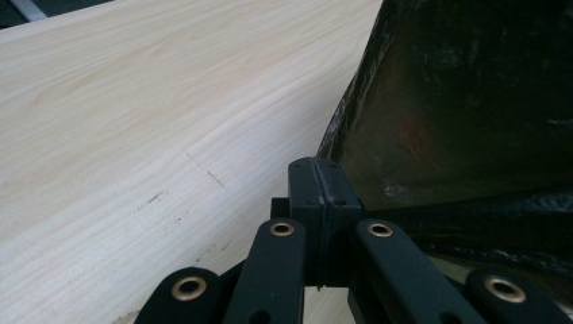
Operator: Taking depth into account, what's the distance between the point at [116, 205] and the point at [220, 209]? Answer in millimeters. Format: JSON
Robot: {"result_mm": 74}
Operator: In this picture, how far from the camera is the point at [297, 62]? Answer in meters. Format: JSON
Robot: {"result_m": 0.342}
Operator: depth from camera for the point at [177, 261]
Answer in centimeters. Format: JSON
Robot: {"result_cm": 19.6}
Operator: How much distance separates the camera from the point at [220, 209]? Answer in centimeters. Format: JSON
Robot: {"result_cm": 22.2}
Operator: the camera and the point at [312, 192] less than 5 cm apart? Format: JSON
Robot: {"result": false}
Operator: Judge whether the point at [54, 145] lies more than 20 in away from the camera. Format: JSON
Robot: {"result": false}
